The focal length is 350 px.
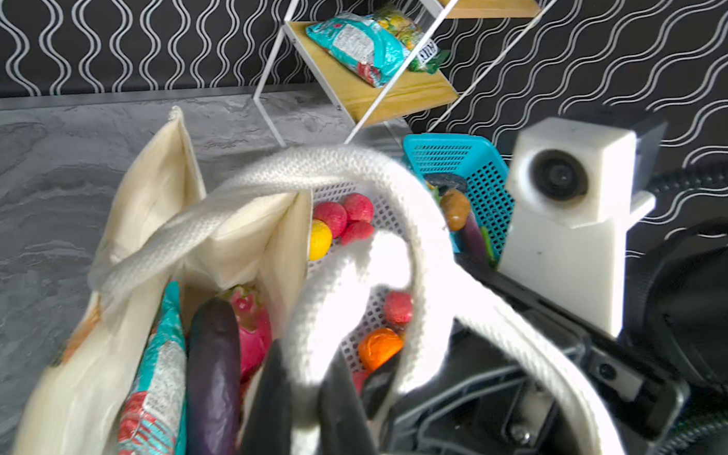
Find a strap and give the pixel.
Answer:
[342,283]

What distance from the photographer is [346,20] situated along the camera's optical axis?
20.69 inches

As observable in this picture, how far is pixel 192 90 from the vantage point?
57.1 centimetres

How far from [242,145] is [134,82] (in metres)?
0.19

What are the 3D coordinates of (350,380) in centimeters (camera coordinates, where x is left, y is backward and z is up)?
(0.4, -8.7, -3.4)

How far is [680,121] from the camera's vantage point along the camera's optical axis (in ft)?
1.88

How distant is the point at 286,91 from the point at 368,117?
0.27 meters

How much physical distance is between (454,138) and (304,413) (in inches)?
27.37

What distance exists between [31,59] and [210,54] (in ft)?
0.82

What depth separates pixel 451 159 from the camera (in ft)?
2.49

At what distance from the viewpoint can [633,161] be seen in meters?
0.14

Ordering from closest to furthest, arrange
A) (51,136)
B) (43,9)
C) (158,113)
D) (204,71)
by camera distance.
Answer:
(43,9) < (51,136) < (158,113) < (204,71)

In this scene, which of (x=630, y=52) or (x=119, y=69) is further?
(x=630, y=52)

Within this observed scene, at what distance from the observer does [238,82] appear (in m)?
0.63

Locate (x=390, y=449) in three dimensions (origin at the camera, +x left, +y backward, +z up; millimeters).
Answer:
(-7, -117, -65)

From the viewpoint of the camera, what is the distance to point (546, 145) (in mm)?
141

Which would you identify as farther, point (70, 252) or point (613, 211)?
point (70, 252)

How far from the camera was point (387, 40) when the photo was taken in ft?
1.79
